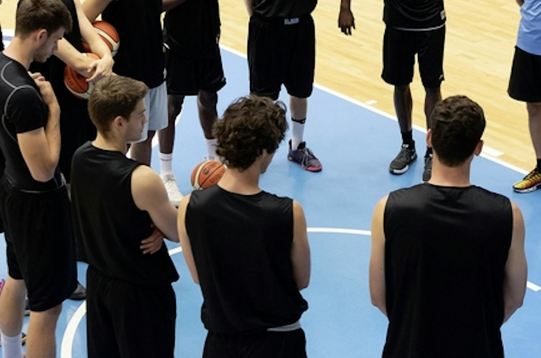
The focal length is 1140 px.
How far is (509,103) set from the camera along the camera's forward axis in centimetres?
1055

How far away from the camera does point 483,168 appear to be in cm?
935

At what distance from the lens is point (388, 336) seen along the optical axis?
15.1 ft

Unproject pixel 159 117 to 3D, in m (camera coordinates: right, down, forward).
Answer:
(-0.79, -0.44, 8.24)

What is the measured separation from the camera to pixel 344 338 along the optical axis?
711 cm

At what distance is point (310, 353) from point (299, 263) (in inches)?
95.9

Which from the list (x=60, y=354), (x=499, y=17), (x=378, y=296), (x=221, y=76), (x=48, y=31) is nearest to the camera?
(x=378, y=296)

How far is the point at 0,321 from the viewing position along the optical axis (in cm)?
646

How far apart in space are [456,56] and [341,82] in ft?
4.44

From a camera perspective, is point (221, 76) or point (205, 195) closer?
point (205, 195)

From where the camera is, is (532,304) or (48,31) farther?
(532,304)

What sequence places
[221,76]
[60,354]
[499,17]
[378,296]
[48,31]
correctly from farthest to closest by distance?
[499,17], [221,76], [60,354], [48,31], [378,296]

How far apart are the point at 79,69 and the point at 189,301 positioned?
1.76 m

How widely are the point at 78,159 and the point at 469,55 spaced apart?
7136 millimetres

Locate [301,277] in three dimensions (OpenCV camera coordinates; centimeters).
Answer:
(13, 41, 469)

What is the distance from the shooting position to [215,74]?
8.81 m

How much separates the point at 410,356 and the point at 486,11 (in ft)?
29.6

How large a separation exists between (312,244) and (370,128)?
2233 mm

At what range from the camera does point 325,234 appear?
27.4 ft

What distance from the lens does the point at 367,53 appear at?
38.3ft

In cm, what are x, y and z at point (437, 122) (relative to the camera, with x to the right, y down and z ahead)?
(63, -21, 426)

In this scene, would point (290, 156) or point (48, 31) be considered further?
point (290, 156)

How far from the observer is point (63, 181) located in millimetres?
6106
